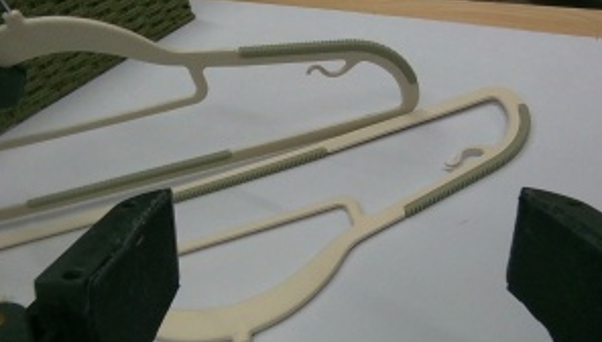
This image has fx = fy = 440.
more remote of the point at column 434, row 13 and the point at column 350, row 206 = point at column 434, row 13
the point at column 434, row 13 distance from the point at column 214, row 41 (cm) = 23.8
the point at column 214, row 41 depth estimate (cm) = 48.6
